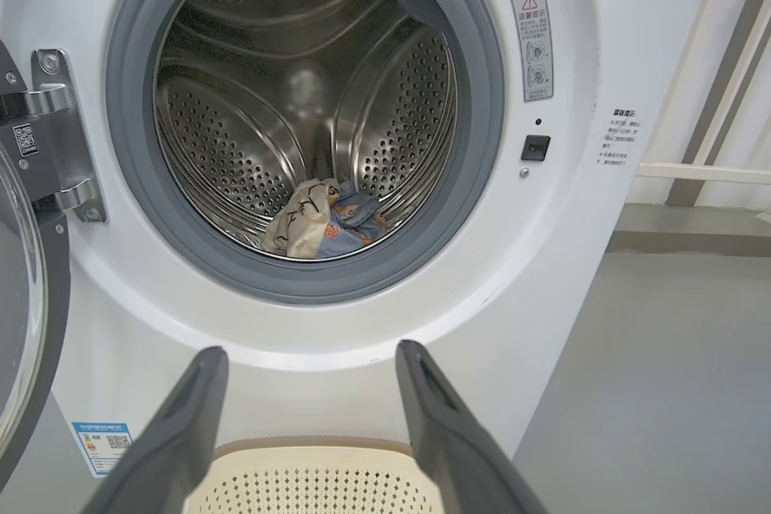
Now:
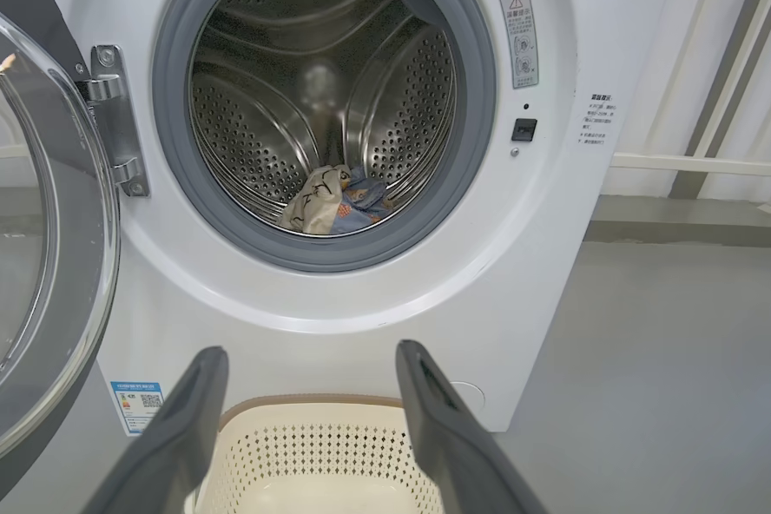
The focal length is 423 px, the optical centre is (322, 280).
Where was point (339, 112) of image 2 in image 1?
[327, 120]
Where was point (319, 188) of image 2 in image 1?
[305, 206]
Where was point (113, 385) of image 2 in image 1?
[75, 425]
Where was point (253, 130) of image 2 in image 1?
[235, 139]
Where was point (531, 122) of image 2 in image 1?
[544, 140]
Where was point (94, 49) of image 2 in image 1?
[34, 55]
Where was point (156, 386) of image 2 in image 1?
[123, 427]
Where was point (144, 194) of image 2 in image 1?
[100, 218]
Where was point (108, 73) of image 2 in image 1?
[51, 82]
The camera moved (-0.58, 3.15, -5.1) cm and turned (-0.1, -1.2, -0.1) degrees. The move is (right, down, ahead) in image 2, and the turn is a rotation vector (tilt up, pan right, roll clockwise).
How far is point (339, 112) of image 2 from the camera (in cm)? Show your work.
Match in image 1: (327, 120)
Lens distortion: small
Without the rotation = (327, 120) rotated by (0.1, 1.2, 0.1) degrees = (336, 119)
Disparity in y = 119 − 112 = 7 px, too small to triangulate
Estimated depth ≈ 69.4 cm
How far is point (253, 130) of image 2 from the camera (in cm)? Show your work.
Match in image 1: (235, 139)
Lens distortion: small
Without the rotation = (235, 139) rotated by (0.1, 1.2, 0.1) degrees = (244, 139)
Disparity in x = 244 − 253 = -9 px, too small to triangulate
Estimated depth ≈ 67.9 cm
